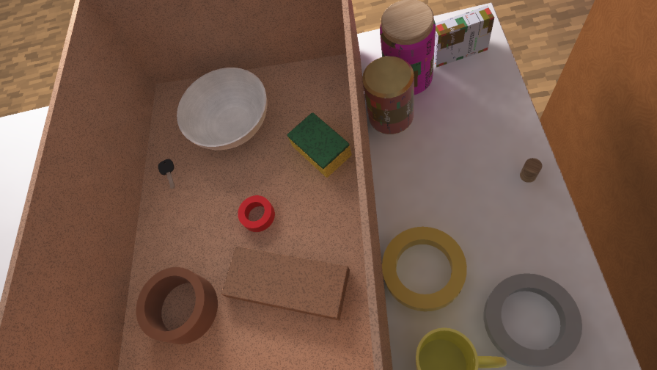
The distance from the sponge located at (320, 144) to the spot at pixel (479, 306) is 0.326 m.
In this image, the depth of the can located at (389, 94) is roughly 0.640 m.
From the viewpoint of this photo, the sponge located at (320, 144) is 0.704 m away.
The range offset of the spot at pixel (556, 14) beyond the spot at pixel (162, 153) is 0.868 m.
Of the spot at pixel (259, 301) and the spot at pixel (199, 158), nearest the camera position is the spot at pixel (259, 301).
